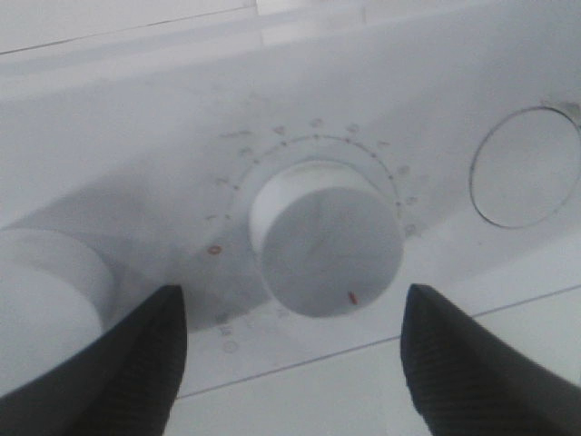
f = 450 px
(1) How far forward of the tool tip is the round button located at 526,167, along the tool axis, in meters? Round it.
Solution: 0.02 m
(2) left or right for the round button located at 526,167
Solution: Right
